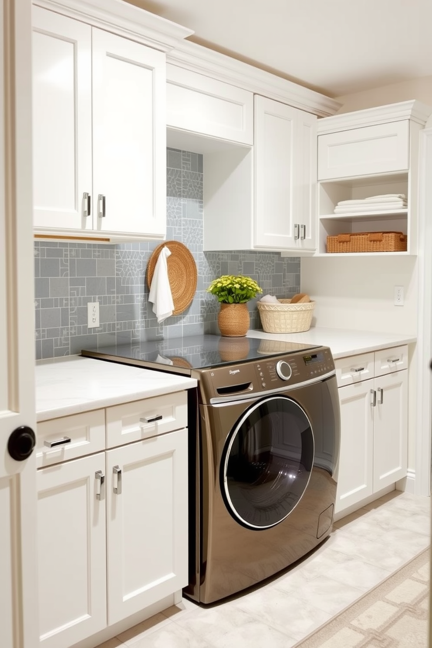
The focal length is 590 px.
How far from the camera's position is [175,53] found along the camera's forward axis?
8.50 feet

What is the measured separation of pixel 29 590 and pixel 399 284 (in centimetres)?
276

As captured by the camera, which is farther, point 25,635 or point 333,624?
point 333,624

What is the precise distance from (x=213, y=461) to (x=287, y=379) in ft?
1.64

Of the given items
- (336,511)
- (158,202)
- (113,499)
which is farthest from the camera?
(336,511)

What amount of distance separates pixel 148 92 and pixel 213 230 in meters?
0.97

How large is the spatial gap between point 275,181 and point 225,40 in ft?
2.45

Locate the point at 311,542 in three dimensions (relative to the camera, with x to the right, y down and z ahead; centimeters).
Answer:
(43, 99, 267)

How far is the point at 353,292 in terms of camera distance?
3.71 metres

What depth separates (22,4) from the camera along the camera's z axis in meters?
1.25

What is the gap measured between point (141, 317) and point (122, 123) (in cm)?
99

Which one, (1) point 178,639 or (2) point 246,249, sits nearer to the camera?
(1) point 178,639

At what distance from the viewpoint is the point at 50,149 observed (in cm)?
210

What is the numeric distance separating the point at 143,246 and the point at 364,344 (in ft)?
4.07

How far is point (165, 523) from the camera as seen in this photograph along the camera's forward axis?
2135 millimetres

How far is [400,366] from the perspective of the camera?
338 cm

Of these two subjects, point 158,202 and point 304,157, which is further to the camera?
point 304,157

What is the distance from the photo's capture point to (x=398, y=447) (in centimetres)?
341

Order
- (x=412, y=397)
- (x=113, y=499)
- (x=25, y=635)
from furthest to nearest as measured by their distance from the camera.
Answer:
1. (x=412, y=397)
2. (x=113, y=499)
3. (x=25, y=635)

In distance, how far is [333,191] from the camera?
141 inches

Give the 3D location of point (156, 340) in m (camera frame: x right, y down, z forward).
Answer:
(-0.30, 0.08, 3.03)

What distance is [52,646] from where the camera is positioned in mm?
1828

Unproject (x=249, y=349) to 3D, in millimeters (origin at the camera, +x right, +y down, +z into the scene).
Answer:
(151, 116, 2648)
